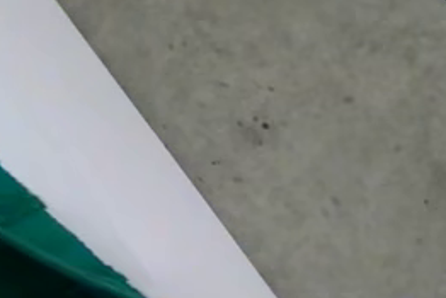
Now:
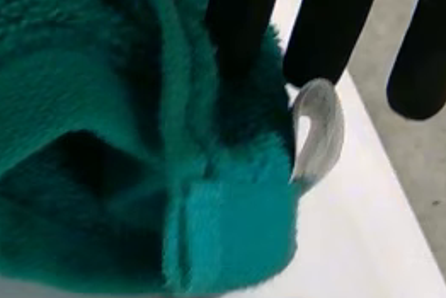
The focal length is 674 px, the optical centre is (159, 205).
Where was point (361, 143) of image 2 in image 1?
out of view
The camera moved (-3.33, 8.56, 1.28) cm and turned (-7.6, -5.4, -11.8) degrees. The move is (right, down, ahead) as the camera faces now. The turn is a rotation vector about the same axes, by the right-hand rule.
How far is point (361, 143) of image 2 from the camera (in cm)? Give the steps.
In image 1: out of view, so can't triangulate
Depth ≈ 47.2 cm
